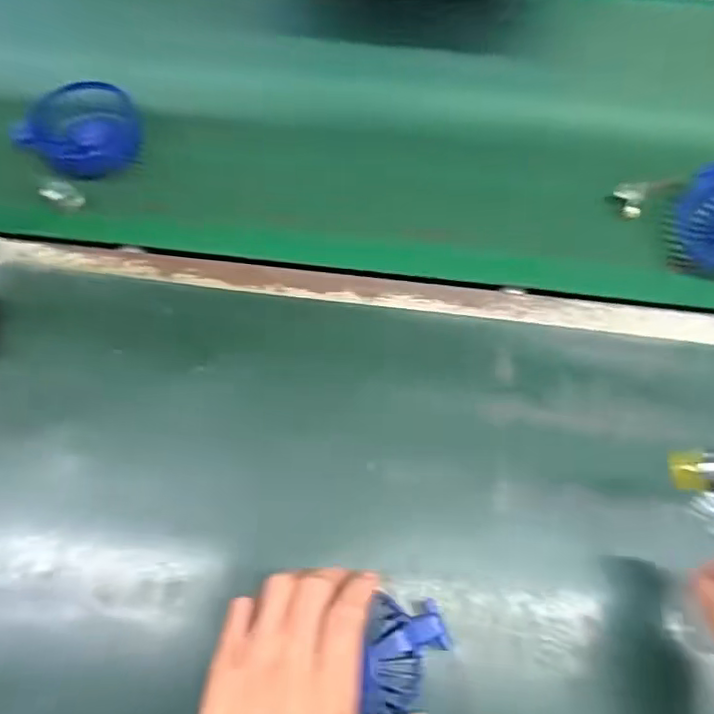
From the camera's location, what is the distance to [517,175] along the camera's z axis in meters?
0.817

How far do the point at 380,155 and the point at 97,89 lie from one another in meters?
0.409

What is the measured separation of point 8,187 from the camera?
554mm

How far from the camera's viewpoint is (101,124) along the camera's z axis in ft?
1.673

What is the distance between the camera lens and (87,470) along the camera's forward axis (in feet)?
1.297

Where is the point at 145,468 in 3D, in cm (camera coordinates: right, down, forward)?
(-15.1, 8.0, 40.2)

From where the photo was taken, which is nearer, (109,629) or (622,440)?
(109,629)

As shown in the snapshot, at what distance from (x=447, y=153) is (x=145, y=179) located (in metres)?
0.404

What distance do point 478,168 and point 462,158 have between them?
26 mm

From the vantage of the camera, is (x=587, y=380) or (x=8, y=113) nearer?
(x=587, y=380)

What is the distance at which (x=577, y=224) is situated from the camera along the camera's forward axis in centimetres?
82.4

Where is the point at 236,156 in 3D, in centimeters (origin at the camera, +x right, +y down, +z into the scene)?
(-15.9, -26.2, 76.5)

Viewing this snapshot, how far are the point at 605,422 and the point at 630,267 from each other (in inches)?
18.42

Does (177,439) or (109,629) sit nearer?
(109,629)

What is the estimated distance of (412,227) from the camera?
85.5 centimetres

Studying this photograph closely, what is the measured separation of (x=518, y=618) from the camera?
362 mm

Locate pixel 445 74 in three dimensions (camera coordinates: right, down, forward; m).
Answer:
(0.114, -0.366, 0.770)

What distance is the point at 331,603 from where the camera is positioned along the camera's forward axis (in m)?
0.309

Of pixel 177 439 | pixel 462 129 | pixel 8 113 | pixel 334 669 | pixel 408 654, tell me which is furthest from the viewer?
pixel 462 129

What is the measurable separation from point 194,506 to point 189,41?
0.553m

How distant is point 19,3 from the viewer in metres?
0.544

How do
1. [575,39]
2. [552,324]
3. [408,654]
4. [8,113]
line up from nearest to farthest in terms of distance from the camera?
[408,654] → [552,324] → [8,113] → [575,39]

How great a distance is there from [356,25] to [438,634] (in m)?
0.709
